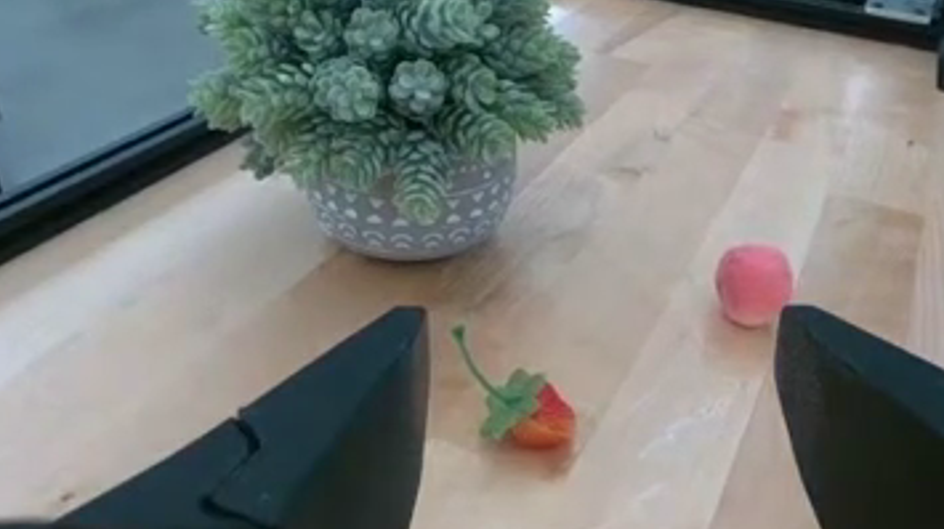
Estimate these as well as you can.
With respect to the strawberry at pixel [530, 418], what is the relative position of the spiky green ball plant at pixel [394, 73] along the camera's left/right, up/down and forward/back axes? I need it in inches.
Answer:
1.9 inches left, 4.5 inches up and 1.0 inches forward
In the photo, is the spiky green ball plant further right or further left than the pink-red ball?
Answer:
left
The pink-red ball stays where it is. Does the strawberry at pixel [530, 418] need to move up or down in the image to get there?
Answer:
up
